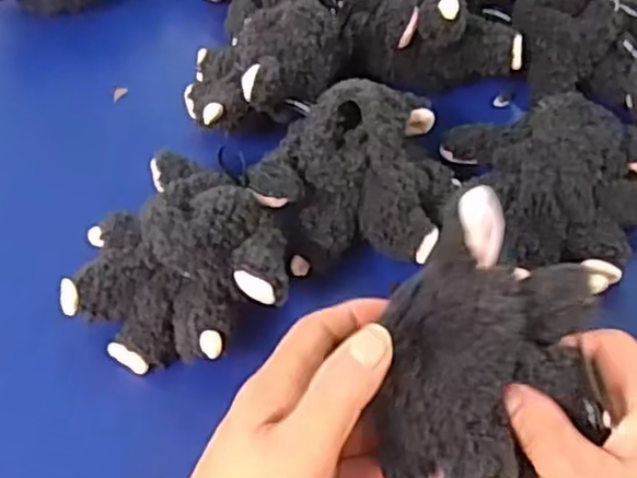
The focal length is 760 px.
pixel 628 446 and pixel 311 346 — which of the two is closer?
pixel 628 446

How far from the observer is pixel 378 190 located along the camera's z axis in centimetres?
41.8

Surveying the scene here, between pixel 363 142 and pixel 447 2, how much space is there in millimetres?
113

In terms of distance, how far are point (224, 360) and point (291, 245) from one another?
0.248 feet

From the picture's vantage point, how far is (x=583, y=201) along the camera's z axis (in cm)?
41.0

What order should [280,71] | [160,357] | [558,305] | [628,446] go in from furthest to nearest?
1. [280,71]
2. [160,357]
3. [558,305]
4. [628,446]

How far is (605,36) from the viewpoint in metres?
0.490

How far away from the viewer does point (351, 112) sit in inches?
16.73

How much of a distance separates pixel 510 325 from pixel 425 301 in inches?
1.45

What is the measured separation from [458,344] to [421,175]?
5.70 inches

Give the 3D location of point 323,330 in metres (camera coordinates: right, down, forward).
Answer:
(0.002, 0.041, 0.339)

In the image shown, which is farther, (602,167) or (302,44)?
(302,44)

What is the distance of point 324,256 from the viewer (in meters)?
0.423

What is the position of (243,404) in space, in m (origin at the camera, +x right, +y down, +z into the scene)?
(-0.031, 0.068, 0.311)

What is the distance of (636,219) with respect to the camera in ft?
1.415

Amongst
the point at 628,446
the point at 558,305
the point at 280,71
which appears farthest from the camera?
the point at 280,71

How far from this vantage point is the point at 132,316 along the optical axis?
404 mm

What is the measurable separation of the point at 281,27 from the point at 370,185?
13.3cm

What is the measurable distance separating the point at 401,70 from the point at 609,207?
0.167 meters

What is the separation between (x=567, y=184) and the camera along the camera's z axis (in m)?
0.412

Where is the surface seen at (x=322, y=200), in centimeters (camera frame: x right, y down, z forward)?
(0.2, -2.1, 42.3)

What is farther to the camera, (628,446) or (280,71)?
(280,71)

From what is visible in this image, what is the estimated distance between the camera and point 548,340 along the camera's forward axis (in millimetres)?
326
